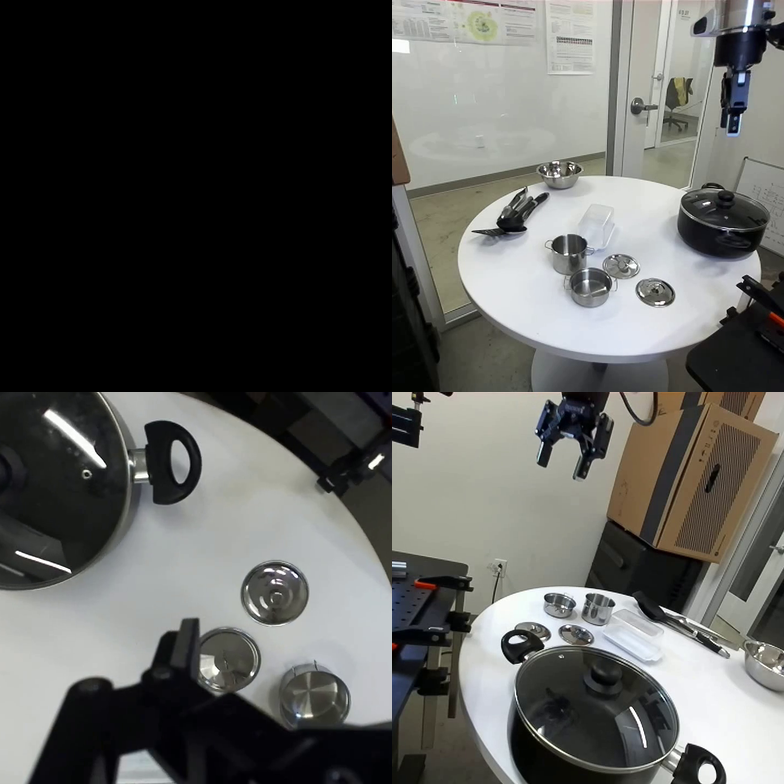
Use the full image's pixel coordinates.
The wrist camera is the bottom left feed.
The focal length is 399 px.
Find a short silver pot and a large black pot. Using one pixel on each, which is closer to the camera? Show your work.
Short silver pot: pixel (315, 697), depth ≈ 55.2 cm
Large black pot: pixel (8, 491), depth ≈ 39.6 cm
Depths: 39.6 < 55.2
Closer: large black pot
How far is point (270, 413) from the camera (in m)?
0.532
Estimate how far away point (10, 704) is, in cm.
59.6
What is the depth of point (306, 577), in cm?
55.2
